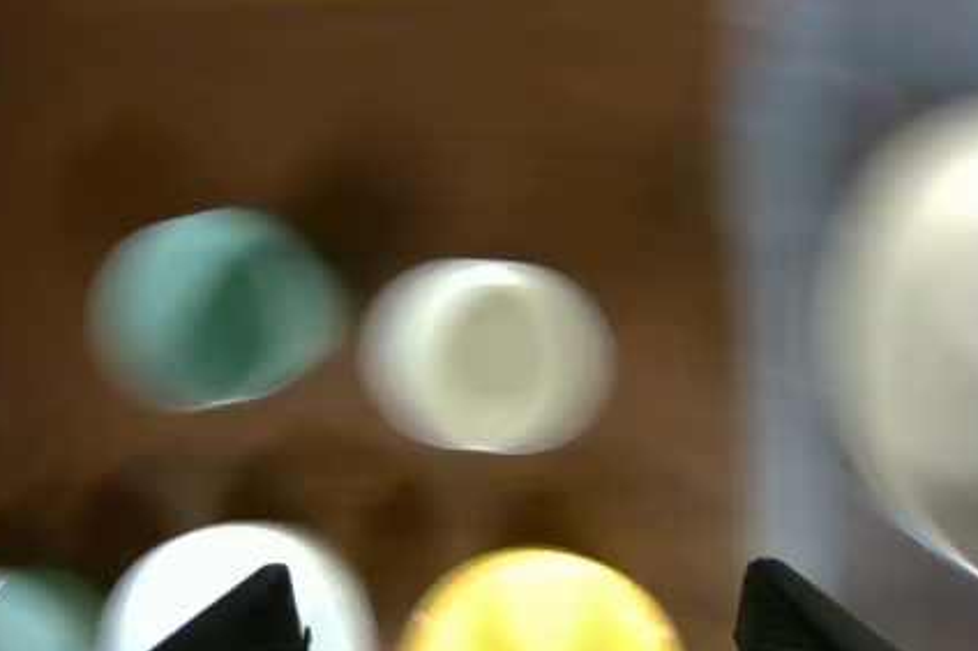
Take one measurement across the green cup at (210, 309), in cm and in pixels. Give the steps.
Real size ~ 13.1 cm
Opposite edges: (93, 339), (333, 279)
Apparent size = sqrt((333 - 93)**2 + (339 - 279)**2) = 247 px
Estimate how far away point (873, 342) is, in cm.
37.1
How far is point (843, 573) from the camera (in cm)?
37.5
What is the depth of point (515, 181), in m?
0.380
